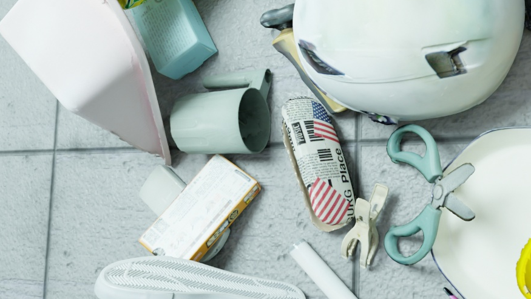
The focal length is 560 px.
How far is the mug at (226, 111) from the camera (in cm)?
72.9
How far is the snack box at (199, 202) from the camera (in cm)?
71.6
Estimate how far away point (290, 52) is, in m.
0.67
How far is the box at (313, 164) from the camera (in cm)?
66.1
